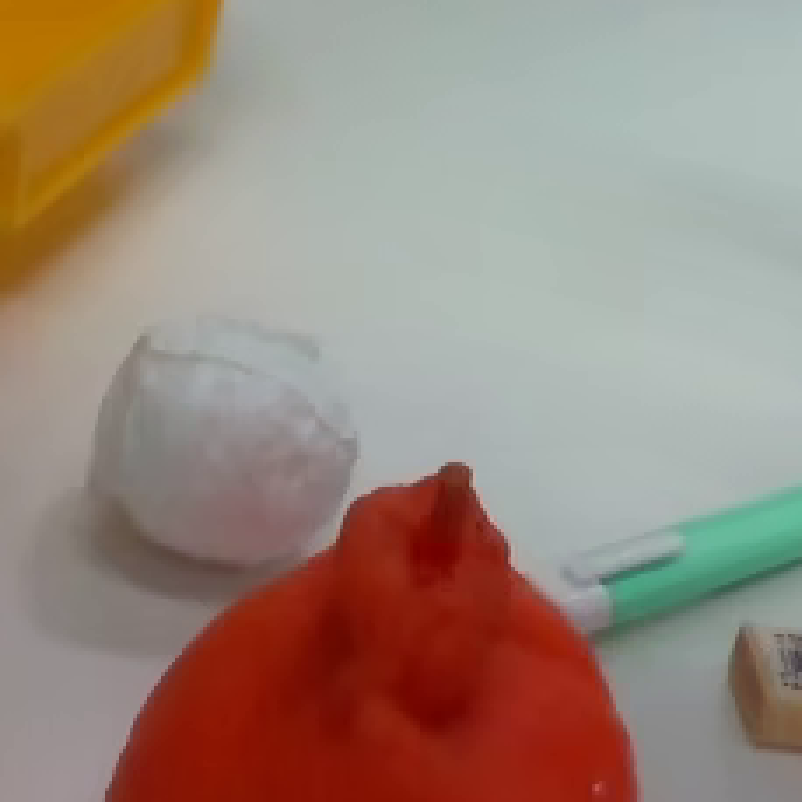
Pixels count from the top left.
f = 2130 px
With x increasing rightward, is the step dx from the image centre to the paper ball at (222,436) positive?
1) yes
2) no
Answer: 2
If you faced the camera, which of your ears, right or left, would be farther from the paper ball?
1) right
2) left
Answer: 2
